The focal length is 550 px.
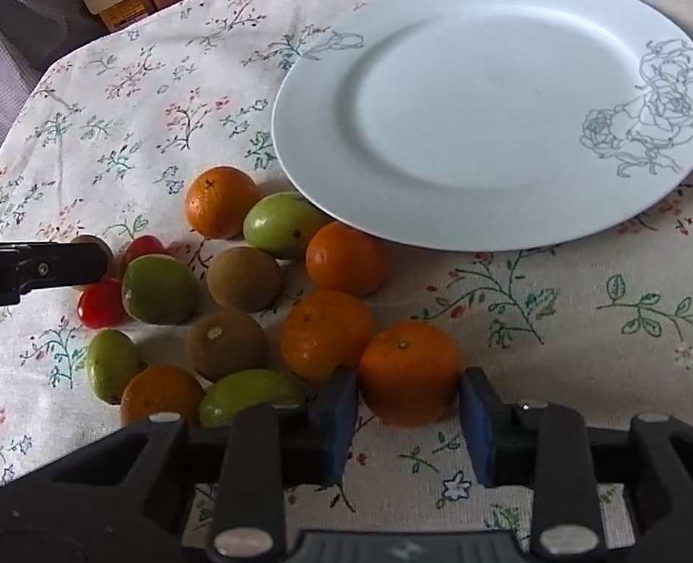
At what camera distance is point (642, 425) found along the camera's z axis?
8.1cm

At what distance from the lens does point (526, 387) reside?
0.553 ft

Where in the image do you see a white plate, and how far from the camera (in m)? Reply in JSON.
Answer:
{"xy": [490, 110], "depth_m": 0.233}

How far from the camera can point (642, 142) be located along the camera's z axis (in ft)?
0.62

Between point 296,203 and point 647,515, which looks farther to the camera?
point 296,203

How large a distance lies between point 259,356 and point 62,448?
0.11 m

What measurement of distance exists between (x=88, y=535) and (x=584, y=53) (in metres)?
0.27

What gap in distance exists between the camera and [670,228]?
17.5 cm

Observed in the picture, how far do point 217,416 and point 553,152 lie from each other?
0.16m

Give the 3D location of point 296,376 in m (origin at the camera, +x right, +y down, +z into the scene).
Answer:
(-0.017, 0.033, 0.187)

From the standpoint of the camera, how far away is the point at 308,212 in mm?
214

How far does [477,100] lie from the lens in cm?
23.8

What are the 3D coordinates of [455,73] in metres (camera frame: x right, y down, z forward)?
(0.052, -0.102, 0.254)

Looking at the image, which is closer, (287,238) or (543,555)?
(543,555)

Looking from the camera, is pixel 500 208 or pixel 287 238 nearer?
pixel 500 208

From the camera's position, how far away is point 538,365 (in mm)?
172

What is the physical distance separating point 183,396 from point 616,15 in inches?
10.62

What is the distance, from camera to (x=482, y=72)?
24.8 cm
